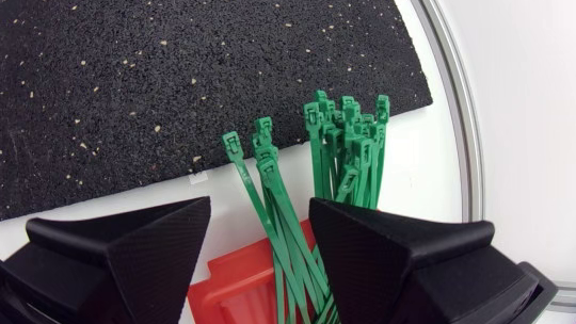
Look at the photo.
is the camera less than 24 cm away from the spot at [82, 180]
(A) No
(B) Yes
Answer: B
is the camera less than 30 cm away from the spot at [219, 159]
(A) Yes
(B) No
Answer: A
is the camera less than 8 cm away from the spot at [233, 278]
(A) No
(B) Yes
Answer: A
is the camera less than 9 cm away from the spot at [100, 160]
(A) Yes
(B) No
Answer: B
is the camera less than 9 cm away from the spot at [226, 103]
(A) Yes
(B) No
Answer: B
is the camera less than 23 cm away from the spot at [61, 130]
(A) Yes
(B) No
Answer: A
